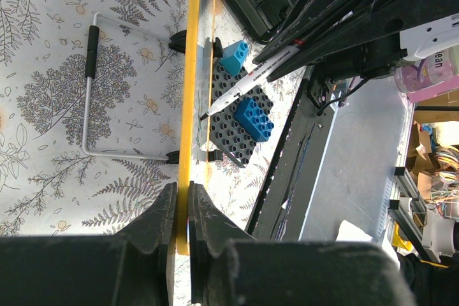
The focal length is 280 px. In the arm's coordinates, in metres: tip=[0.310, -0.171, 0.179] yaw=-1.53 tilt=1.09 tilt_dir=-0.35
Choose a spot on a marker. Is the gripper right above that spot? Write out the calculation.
Marker: pixel (268, 65)
Going straight down, the gripper lands at: (93, 185)
Gap right in the picture ≈ 0.063 m
Gap up in the picture ≈ 0.083 m
Picture right, in the arm's axes = (cos(yaw), sin(yaw)) = (cos(-1.53), sin(-1.53)) = (0.041, -0.999)
Picture up, in the arm's axes = (-sin(yaw), cos(yaw)) = (0.999, 0.041)
Move = gap right · picture right + gap up · picture up = 0.063 · (0.041, -0.999) + 0.083 · (0.999, 0.041) = (0.086, -0.060) m
Goal = tip + move = (0.310, -0.171) + (0.086, -0.060) = (0.396, -0.231) m
Distance to move = √(0.086² + (-0.060)²) = 0.105 m
Lined up (within 0.02 m)? 0.105 ≥ 0.02, so no
